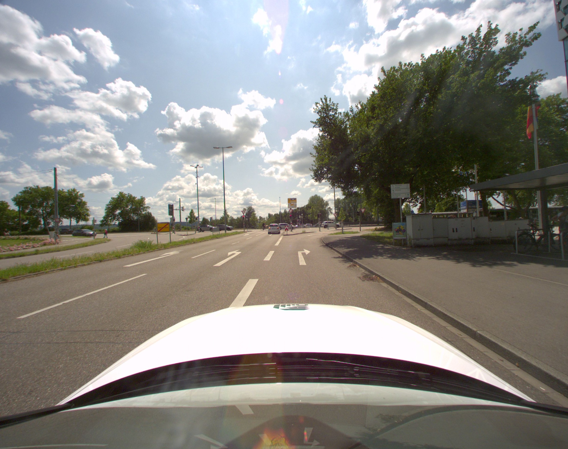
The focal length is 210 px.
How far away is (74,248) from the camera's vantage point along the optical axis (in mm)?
21641

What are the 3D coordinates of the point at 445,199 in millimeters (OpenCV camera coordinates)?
(25226, -3725, 33992)

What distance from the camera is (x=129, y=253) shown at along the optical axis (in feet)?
35.6

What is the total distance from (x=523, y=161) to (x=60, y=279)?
44664mm

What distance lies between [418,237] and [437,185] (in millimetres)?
28867

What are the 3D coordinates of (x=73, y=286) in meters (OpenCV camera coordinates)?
(-5.34, 1.56, 5.30)

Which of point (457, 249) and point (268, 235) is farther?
point (268, 235)

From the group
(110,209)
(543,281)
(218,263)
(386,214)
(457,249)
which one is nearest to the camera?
(543,281)

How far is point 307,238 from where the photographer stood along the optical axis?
20530 millimetres

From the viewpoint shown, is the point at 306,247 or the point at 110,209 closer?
the point at 306,247

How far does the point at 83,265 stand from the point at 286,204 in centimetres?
3338

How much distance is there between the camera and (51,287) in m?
5.32

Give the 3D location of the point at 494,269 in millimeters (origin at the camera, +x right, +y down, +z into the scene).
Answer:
(5339, 1183, 5495)

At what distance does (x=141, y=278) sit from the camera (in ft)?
19.4

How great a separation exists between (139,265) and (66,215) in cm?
10131

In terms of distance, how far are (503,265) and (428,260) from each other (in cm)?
178

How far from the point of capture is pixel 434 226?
1038cm

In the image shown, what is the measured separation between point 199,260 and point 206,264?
117 centimetres

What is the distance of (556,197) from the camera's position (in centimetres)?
4333

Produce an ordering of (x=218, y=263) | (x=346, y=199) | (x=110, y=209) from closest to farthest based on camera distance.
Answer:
1. (x=218, y=263)
2. (x=346, y=199)
3. (x=110, y=209)

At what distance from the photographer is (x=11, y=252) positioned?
16901mm

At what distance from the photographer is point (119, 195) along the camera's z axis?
74.7 meters
